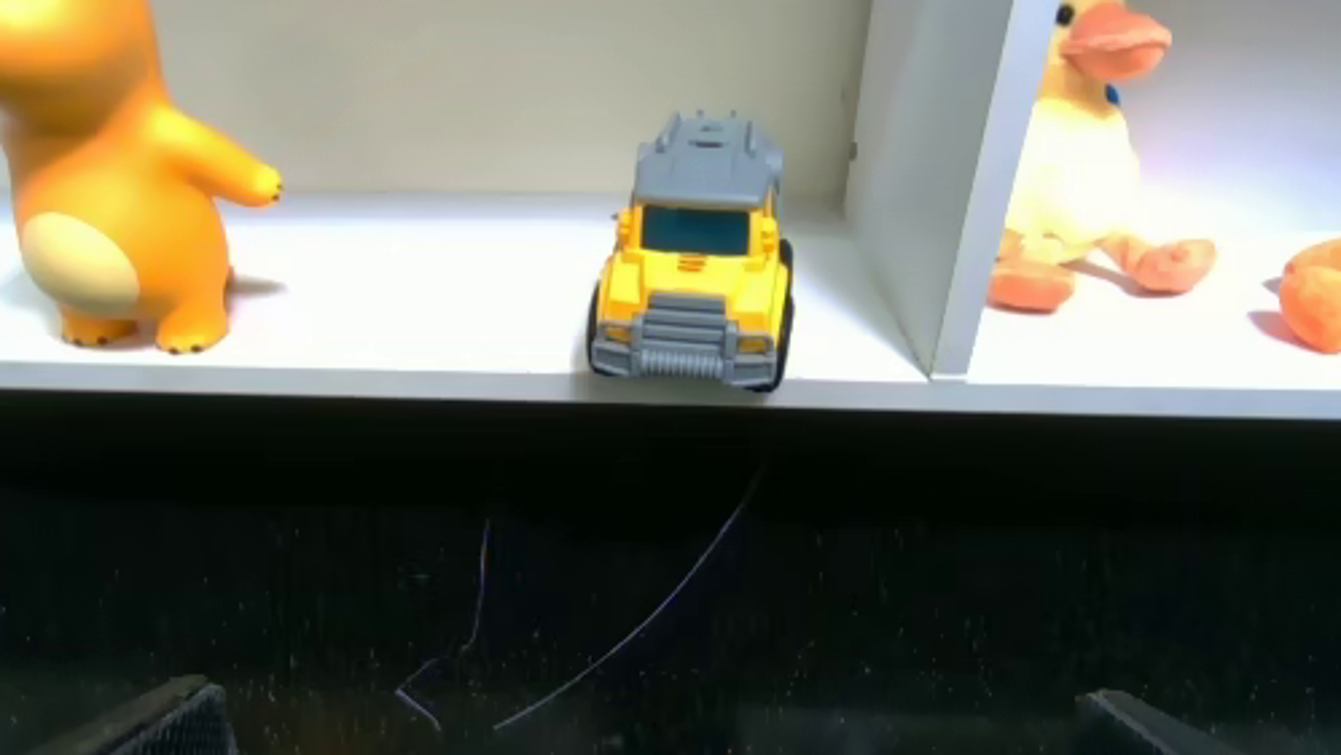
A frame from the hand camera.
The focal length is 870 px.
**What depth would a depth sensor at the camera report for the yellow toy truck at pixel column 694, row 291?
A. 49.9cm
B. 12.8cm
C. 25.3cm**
C. 25.3cm

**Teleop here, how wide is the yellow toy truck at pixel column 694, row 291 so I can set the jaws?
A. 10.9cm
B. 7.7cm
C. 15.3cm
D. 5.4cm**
D. 5.4cm

